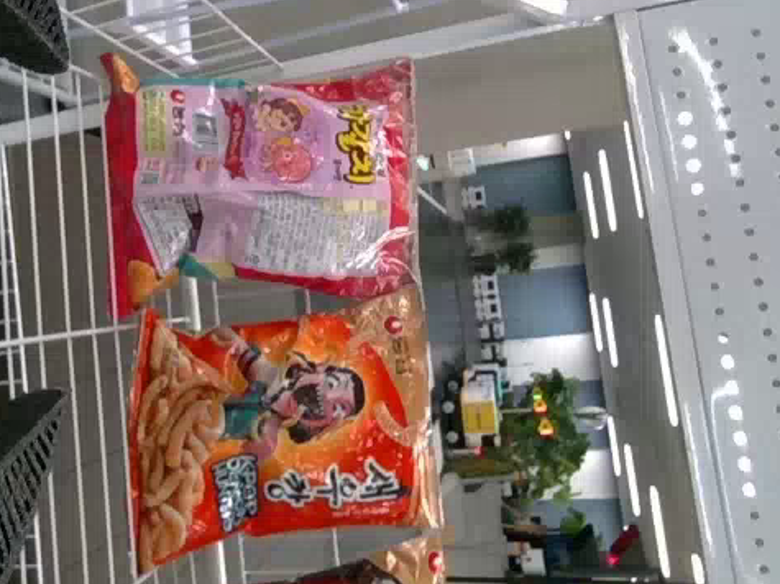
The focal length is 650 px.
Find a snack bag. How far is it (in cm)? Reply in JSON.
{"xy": [284, 425], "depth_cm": 40.8}
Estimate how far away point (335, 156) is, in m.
0.431
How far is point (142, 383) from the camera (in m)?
0.411
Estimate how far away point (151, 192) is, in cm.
40.8
